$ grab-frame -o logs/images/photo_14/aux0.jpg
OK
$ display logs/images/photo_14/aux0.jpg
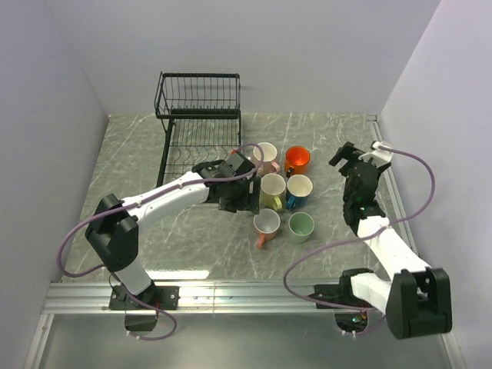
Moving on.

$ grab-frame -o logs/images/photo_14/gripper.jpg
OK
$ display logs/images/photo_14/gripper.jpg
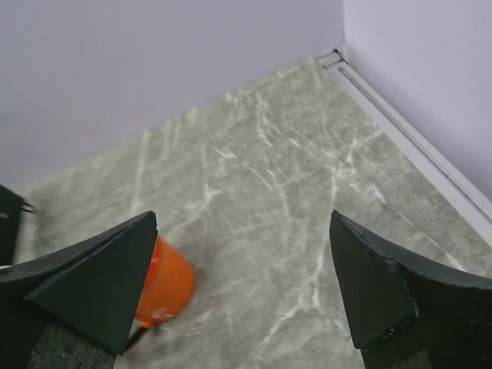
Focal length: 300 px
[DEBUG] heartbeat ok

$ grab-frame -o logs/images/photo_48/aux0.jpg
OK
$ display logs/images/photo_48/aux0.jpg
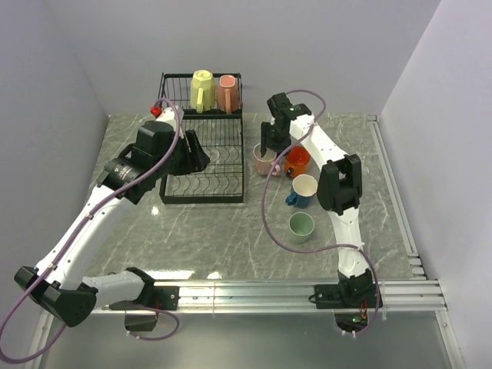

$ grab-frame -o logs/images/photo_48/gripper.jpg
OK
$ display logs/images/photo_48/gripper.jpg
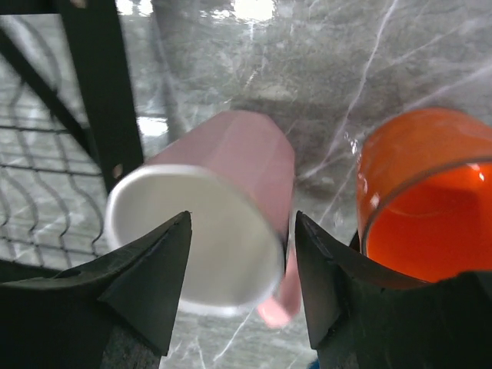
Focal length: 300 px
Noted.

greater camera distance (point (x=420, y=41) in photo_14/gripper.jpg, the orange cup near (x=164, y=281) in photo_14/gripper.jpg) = Point (x=420, y=41) in photo_14/gripper.jpg.
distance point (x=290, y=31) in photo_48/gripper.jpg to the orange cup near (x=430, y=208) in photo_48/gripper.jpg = 0.154 metres.
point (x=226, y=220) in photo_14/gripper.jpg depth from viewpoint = 0.396 metres.
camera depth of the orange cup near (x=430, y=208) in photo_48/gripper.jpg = 0.212 metres.
